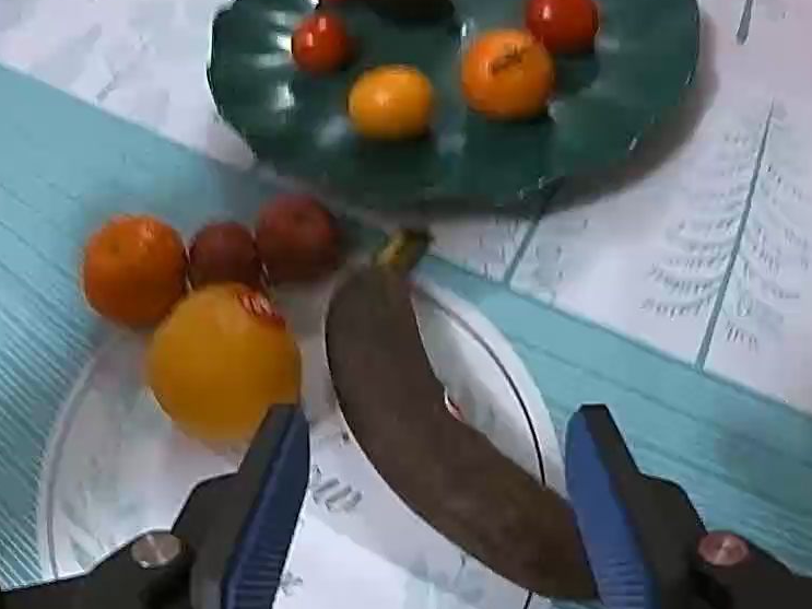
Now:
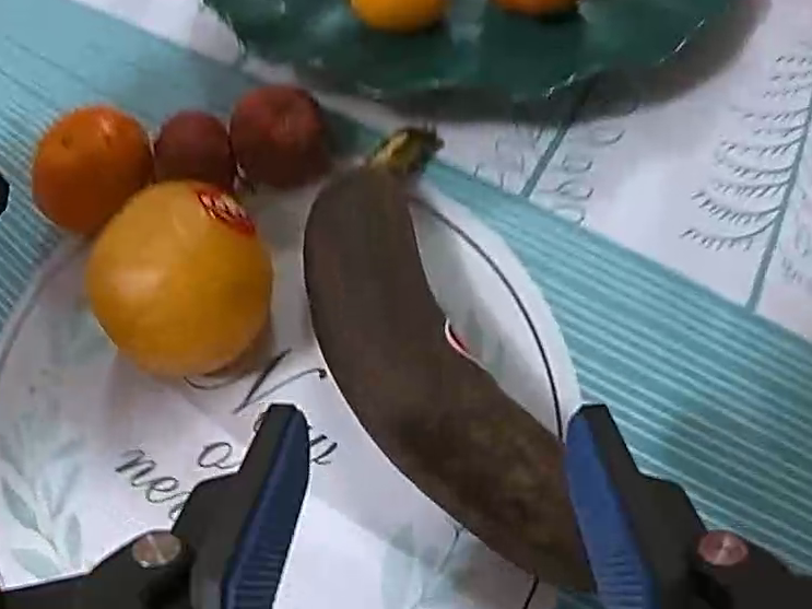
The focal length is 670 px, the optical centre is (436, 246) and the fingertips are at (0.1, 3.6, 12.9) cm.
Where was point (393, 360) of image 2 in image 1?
[403, 417]
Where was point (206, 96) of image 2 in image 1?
[228, 203]
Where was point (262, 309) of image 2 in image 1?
[293, 388]
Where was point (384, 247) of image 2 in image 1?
[389, 323]
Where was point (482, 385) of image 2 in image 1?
[477, 442]
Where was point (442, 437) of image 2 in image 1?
[446, 482]
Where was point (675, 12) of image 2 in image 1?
[631, 108]
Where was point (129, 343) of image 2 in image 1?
[186, 420]
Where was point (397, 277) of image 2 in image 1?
[402, 348]
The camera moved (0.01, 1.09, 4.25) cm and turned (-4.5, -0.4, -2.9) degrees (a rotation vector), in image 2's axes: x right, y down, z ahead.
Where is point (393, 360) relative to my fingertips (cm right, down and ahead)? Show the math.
Match in image 1: (403, 417)
Lens distortion: small
With the camera's turn undone = (403, 417) rotated by (4.5, 0.4, 2.9) degrees = (401, 360)
Disparity in x = 401 − 393 = 8 px, too small to triangulate
Depth ≈ 15.9 cm
Right of the camera = (x − centre x) × depth / focal length = (393 − 436) × 15.9 / 670 = -1.0 cm
Down from the camera = (y − centre y) × depth / focal length = (360 − 246) × 15.9 / 670 = 2.7 cm
Offset = (right, down, depth) − fingertips = (-1.0, 2.7, 15.9) − (0.1, 3.6, 12.9) = (-1.1, -0.9, 3.0) cm
Between the fingers? no
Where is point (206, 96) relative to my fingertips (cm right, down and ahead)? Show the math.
Match in image 1: (228, 203)
Lens distortion: too large to triangulate
Depth ≈ 24.6 cm
Right of the camera ≈ -9.0 cm
Down from the camera ≈ -5.8 cm
Offset = (right, down, depth) − fingertips = (-9.0, -5.8, 24.6) − (0.1, 3.6, 12.9) = (-9.1, -9.4, 11.7) cm
Between the fingers? no
